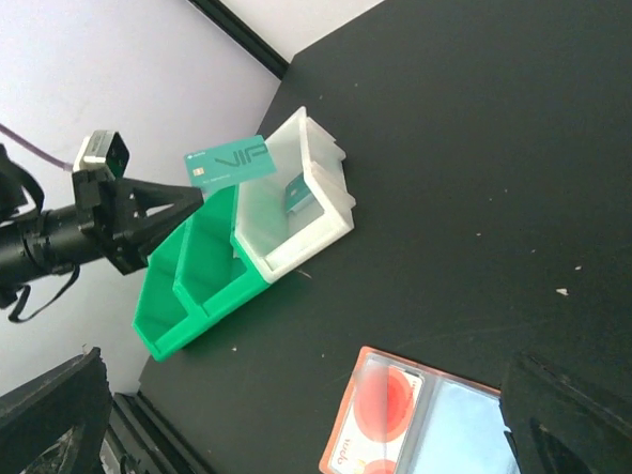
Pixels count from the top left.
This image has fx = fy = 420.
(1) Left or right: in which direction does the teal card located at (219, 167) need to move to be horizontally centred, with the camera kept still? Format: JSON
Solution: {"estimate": "right"}
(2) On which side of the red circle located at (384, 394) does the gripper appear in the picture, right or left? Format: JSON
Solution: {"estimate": "left"}
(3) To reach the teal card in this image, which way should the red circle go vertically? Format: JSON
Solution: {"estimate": "up"}
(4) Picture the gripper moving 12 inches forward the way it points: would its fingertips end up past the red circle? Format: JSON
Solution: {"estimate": true}
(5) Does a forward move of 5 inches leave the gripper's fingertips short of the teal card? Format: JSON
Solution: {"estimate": true}
